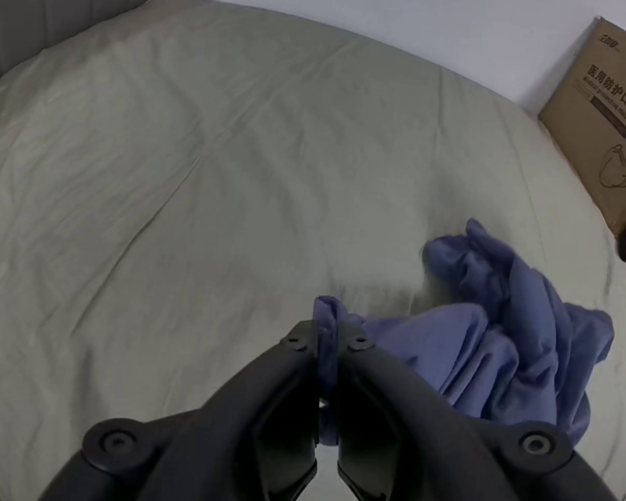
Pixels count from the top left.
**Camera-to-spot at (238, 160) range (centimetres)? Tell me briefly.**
It's about 31.4 centimetres away.

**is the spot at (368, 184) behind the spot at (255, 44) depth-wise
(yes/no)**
No

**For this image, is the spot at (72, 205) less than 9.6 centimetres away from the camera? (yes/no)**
No

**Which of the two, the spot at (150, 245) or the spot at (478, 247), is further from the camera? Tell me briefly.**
I'd go with the spot at (478, 247).

